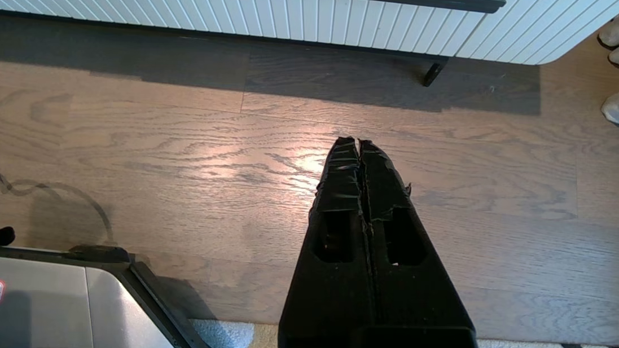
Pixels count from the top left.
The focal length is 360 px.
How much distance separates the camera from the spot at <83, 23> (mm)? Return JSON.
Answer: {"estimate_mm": 683}
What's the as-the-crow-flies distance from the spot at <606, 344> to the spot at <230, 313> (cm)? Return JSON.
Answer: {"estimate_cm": 63}
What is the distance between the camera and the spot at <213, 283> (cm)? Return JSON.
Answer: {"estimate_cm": 61}
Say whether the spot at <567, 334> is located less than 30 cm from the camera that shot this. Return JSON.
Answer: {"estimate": false}
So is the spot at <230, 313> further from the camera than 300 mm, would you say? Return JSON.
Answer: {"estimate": true}
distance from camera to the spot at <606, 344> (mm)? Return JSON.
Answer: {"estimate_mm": 583}
